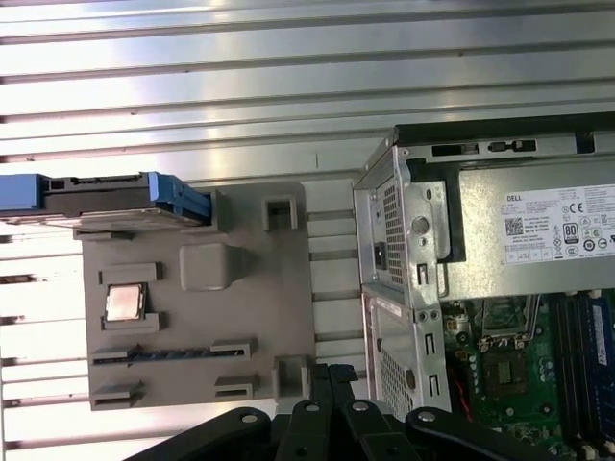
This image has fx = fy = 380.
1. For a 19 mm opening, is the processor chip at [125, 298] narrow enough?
no
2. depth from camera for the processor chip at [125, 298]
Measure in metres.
0.356 m
